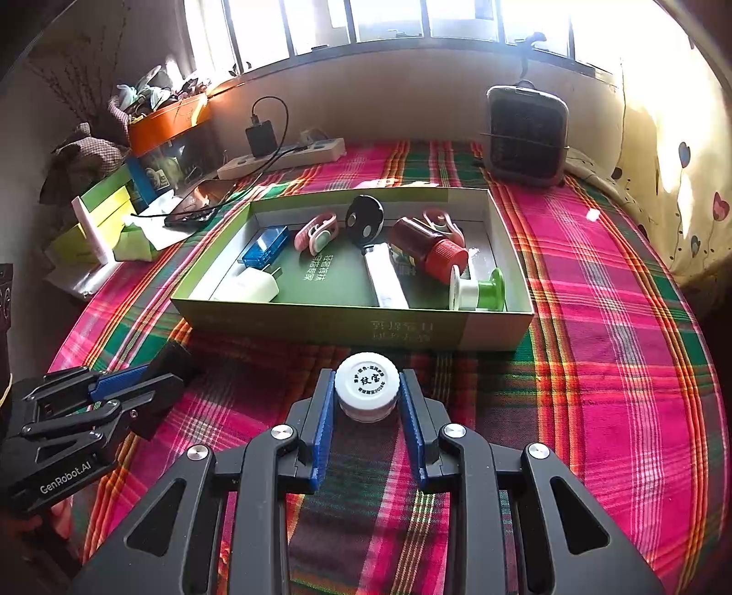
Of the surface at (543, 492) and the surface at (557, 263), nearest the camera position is the surface at (543, 492).
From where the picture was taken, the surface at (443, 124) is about 0.434 metres away.
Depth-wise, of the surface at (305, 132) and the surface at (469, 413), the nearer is the surface at (469, 413).
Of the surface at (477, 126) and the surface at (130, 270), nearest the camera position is the surface at (130, 270).
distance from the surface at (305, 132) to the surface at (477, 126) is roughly 0.319 metres
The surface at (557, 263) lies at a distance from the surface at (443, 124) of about 0.387 metres.
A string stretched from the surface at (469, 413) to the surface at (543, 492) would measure 0.085 metres.
